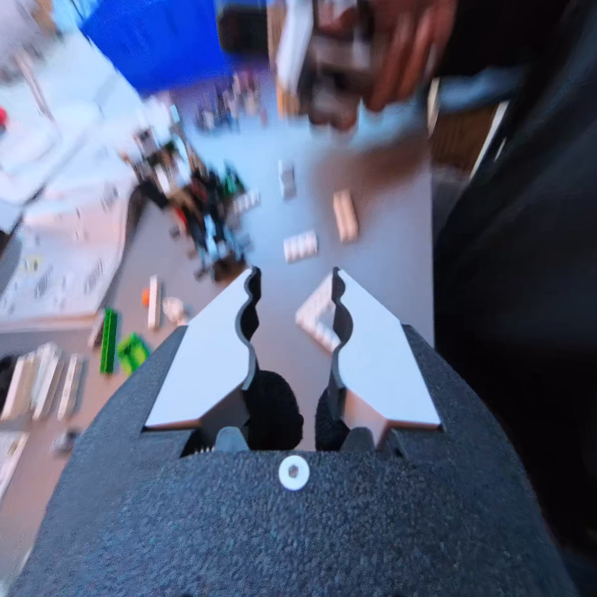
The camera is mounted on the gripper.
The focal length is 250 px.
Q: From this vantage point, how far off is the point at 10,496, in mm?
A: 219 mm
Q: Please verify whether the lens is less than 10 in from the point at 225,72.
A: no
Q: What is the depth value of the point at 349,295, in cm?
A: 11.1 cm
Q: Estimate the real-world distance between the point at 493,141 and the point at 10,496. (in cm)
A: 65.9 cm
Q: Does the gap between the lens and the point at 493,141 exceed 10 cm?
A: yes
